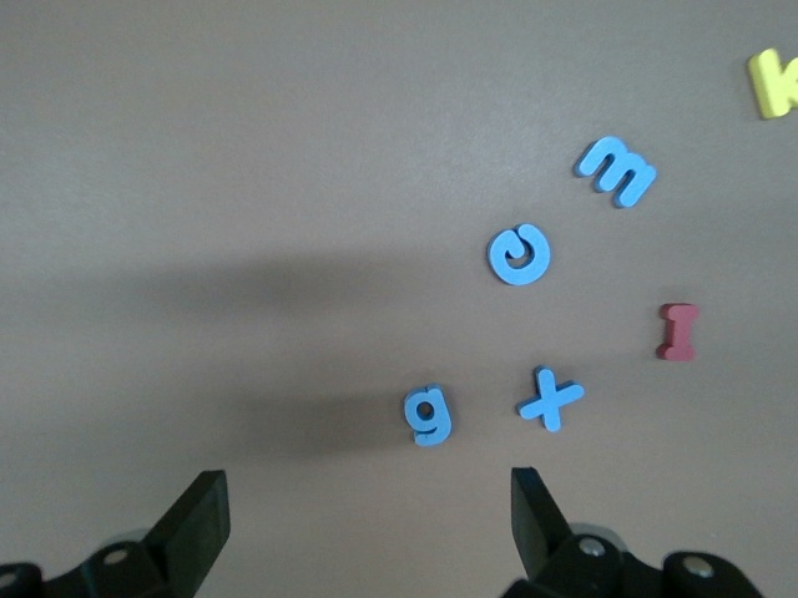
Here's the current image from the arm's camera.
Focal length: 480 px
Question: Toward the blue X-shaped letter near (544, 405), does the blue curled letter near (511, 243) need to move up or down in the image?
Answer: down

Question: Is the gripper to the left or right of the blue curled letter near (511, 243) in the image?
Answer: left

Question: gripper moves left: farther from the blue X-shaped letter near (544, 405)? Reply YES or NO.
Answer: YES

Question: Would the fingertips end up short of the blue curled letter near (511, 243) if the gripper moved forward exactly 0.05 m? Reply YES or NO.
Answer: YES

